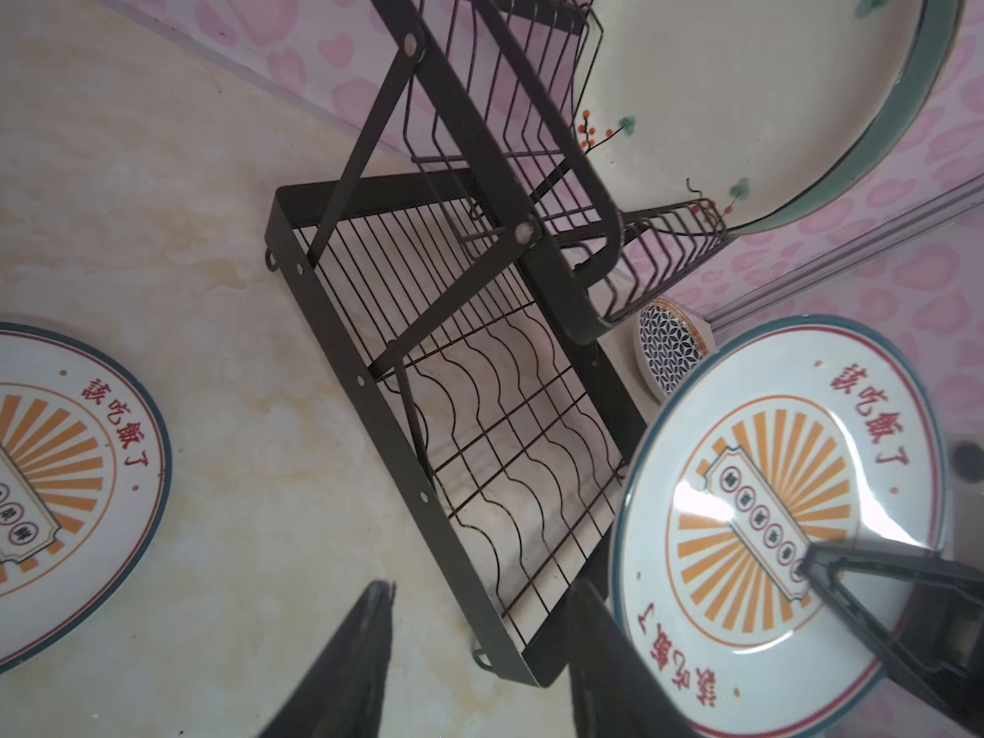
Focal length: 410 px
> What offset, measured in the gripper's frame, separates the fingertips from the cream plate at (735, 93)?
[A] left 17.0 cm; up 11.7 cm; forward 25.6 cm [B] right 17.0 cm; up 11.7 cm; forward 25.6 cm [C] left 17.0 cm; down 11.7 cm; forward 25.6 cm [D] right 17.0 cm; down 11.7 cm; forward 25.6 cm
[B] right 17.0 cm; up 11.7 cm; forward 25.6 cm
